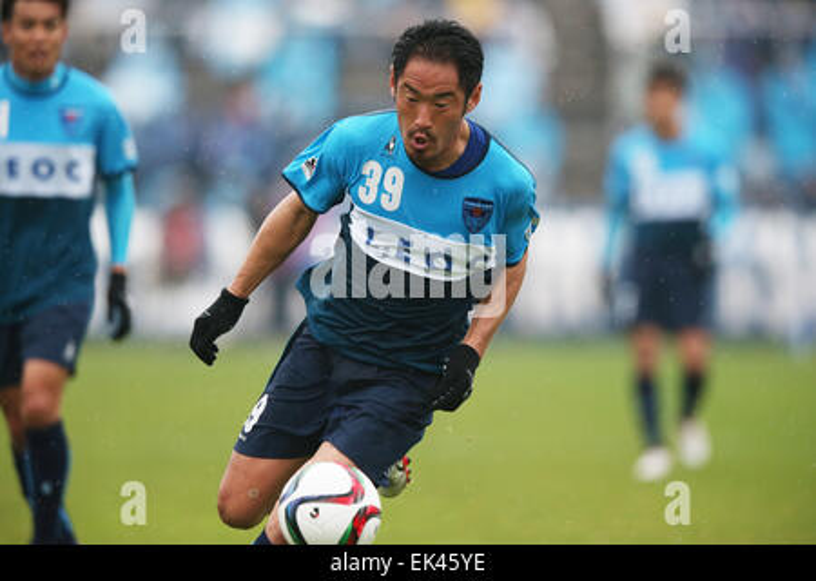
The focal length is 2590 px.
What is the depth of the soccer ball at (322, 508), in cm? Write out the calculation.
Edge pixels: (275, 507), (381, 507)
True size ≈ 35.9 cm
Size in pixels = 381 - 275 = 106 px
Distance from the camera = focal length · true size / size in pixels = 2590 · 35.9 / 106 = 877.2 cm
